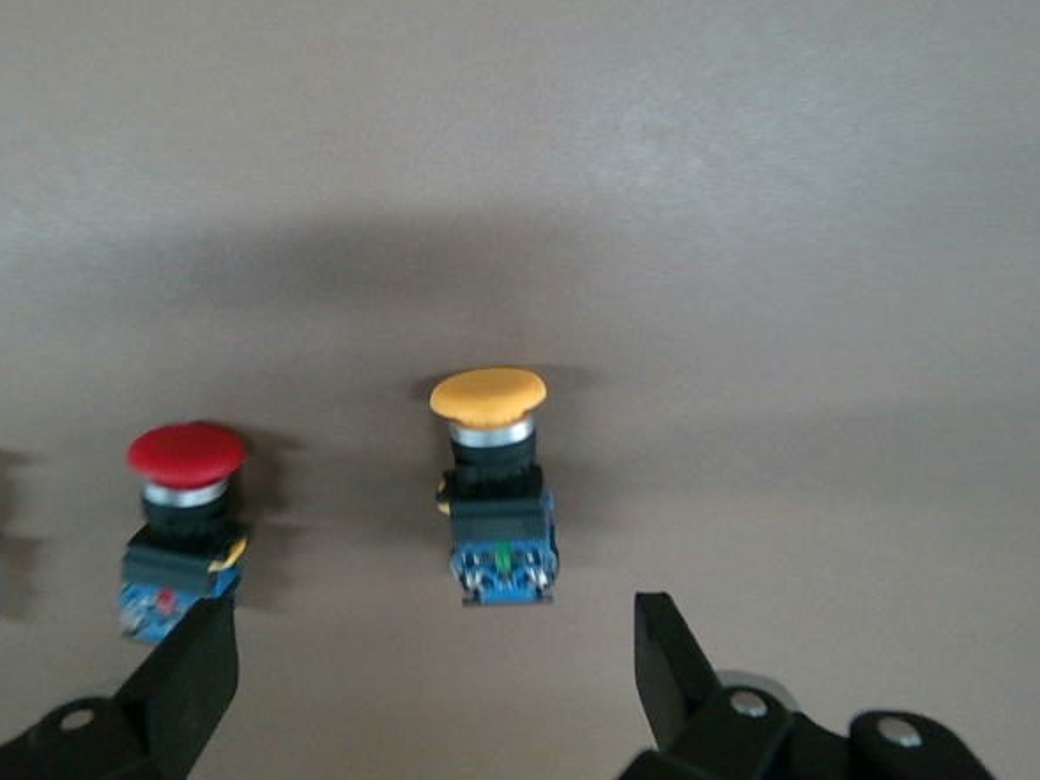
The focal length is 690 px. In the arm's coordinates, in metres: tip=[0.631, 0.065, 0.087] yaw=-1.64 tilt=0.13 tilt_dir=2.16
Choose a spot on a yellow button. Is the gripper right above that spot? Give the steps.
Yellow button: at (494, 481)
Where the gripper would land: (467, 494)
Offset right in the image ≈ 0.010 m
Offset up in the image ≈ 0.005 m
Image right, in the arm's axes = (cos(yaw), sin(yaw)) = (cos(-1.64), sin(-1.64)) = (-0.069, -0.998)
Image up, in the arm's axes = (-sin(yaw), cos(yaw)) = (0.998, -0.069)
Move = offset right × image right + offset up × image up = 0.010 × (-0.069, -0.998) + 0.005 × (0.998, -0.069) = (0.004, -0.010) m
Target = tip + move = (0.631, 0.065) + (0.004, -0.010) = (0.635, 0.055) m
Distance to move = √(0.004² + (-0.010)²) = 0.011 m
Lined up (within 0.02 m)? 0.011 < 0.02, so yes
